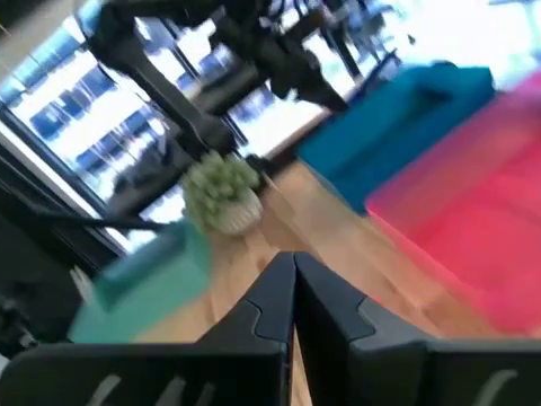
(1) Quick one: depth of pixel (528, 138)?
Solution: 0.424 m
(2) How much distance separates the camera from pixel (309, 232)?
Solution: 0.550 m
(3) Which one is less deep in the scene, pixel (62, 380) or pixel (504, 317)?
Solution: pixel (62, 380)
